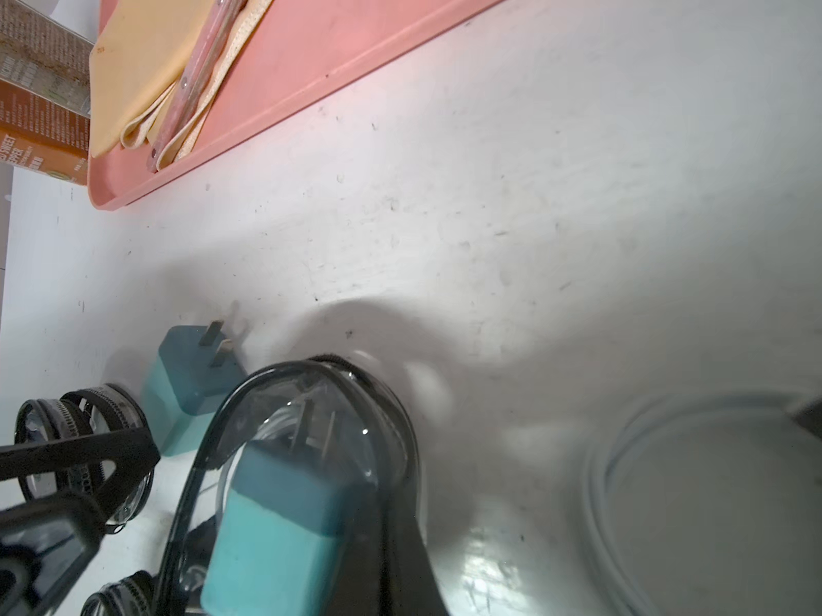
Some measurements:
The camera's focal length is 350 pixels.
Give the lateral move that would center the gripper on the pink tray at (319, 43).
It's 3.0 cm to the left.

Tell me how far into the scene the pink tray sits, measured from the camera.
Roughly 15.6 cm.

As viewed from the wrist camera, by how much is the pink tray above or below the gripper's line?
11.6 cm up relative to the gripper axis.

